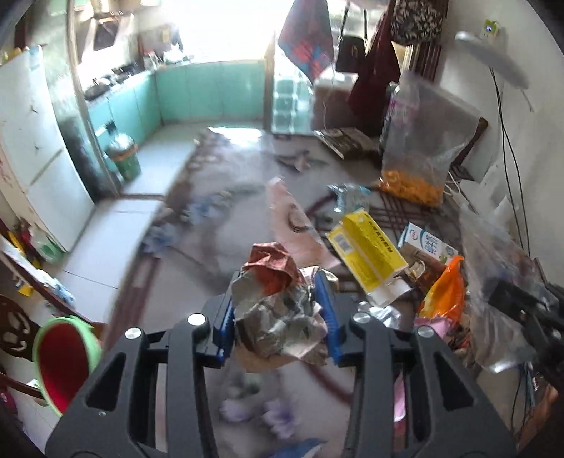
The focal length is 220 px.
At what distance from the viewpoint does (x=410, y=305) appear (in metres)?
0.268

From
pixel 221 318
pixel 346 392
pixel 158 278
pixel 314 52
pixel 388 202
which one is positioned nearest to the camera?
pixel 221 318

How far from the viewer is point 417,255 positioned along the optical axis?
292 mm

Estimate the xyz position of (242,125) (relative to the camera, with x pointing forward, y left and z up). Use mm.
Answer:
(2225, 440, 1143)

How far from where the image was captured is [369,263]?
28.9cm

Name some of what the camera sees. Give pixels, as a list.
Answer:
- white fridge (31, 148)

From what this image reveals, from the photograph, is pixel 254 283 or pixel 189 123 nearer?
pixel 254 283

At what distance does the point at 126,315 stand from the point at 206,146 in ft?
1.385

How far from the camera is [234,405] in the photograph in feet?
0.589

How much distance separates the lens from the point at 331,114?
934mm

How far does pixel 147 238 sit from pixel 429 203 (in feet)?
1.809

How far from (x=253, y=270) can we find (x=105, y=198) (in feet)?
6.534

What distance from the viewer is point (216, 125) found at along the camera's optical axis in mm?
2216

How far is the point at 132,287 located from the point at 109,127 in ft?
6.392

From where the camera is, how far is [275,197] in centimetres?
31.8

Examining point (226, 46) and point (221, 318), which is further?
point (226, 46)

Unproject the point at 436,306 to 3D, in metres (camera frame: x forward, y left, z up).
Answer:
(0.218, -0.197, -0.101)

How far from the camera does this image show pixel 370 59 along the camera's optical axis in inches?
25.50
